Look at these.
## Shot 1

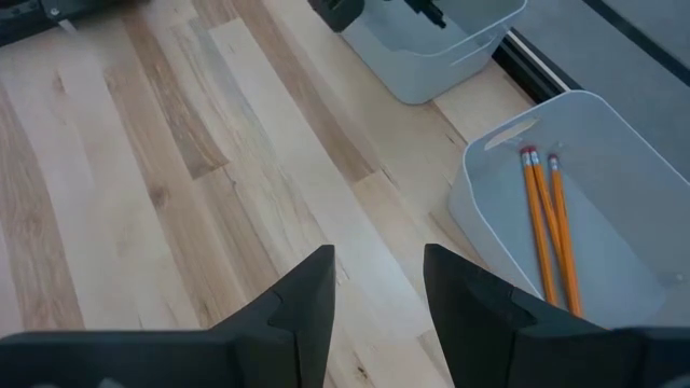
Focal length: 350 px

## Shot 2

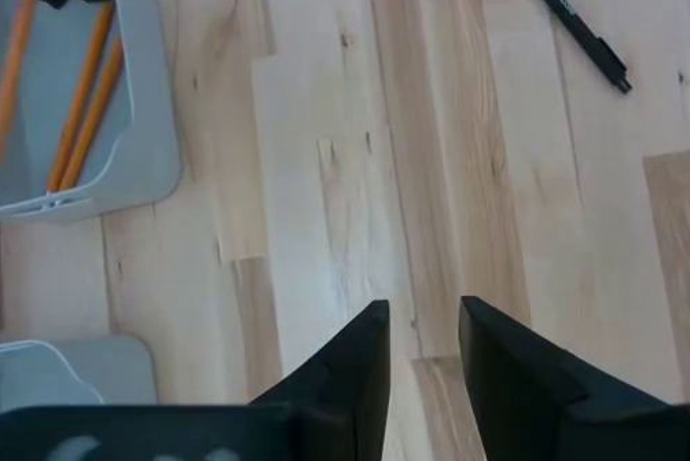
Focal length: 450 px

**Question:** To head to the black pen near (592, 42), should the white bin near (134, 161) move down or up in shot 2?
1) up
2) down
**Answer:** 1) up

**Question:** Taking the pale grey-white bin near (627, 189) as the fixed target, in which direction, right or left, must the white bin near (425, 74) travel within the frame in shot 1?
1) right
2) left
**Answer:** 1) right

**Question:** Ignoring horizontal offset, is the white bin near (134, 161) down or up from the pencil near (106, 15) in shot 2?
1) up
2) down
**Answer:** 2) down

